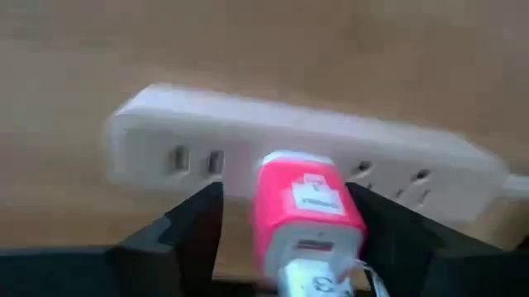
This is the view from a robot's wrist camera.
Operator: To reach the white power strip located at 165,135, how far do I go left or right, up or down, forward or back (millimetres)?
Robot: 47 mm to the left / 26 mm up / 1 mm back
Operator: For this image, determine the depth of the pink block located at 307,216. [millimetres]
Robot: 71 mm
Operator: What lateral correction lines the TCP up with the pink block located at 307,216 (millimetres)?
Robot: 1 mm to the right
